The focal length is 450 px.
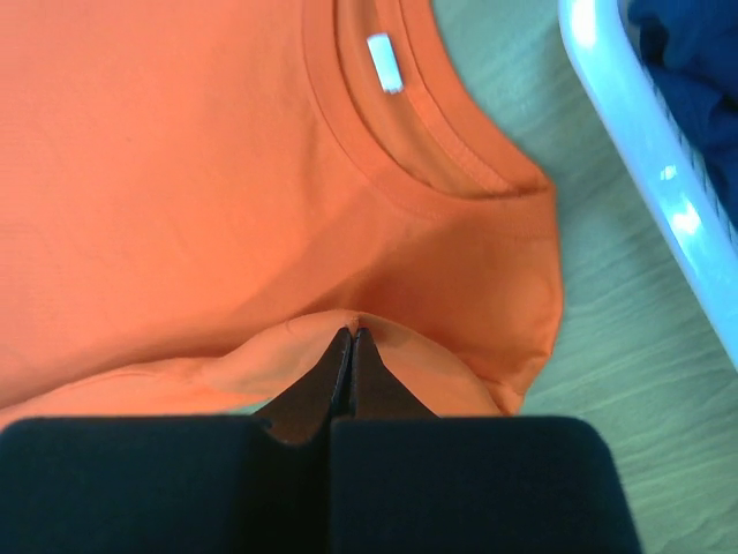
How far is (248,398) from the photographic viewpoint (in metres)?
0.302

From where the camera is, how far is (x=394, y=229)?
0.266 metres

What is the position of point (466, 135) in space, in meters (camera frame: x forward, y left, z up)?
(0.236, -0.049, 0.075)

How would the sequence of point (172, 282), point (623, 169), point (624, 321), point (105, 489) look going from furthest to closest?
point (172, 282) > point (624, 321) > point (623, 169) > point (105, 489)

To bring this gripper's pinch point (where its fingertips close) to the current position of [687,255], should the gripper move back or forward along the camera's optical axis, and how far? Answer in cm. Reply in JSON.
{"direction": "back", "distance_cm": 2.1}

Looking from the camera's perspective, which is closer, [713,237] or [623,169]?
[713,237]

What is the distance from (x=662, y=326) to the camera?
237 mm

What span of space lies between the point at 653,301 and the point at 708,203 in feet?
0.422

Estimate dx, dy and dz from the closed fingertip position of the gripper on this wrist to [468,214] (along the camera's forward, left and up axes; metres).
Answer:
(0.097, -0.059, 0.055)

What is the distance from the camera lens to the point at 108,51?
29.0 cm

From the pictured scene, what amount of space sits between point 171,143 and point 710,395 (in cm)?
35.4

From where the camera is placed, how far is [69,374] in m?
0.406

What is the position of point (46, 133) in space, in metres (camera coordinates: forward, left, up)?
(0.327, 0.238, 0.107)

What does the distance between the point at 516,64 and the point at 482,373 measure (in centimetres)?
16.5

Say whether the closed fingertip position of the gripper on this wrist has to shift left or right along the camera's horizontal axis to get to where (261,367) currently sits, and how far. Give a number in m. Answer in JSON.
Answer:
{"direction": "left", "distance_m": 0.062}

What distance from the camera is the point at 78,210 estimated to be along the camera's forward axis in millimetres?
341

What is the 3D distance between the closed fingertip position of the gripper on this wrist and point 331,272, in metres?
0.143

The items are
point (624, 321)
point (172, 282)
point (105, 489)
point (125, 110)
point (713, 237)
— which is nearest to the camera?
point (105, 489)

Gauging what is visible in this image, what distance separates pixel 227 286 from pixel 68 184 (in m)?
0.148

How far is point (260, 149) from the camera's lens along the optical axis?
0.913 ft

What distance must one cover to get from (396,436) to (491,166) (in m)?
0.222

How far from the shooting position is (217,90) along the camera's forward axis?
275 millimetres

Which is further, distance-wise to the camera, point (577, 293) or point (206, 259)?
point (206, 259)

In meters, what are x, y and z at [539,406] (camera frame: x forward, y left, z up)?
(0.274, -0.101, -0.077)

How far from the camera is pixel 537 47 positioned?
0.708 feet

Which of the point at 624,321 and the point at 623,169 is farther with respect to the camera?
the point at 624,321

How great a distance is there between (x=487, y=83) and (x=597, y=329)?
145 mm
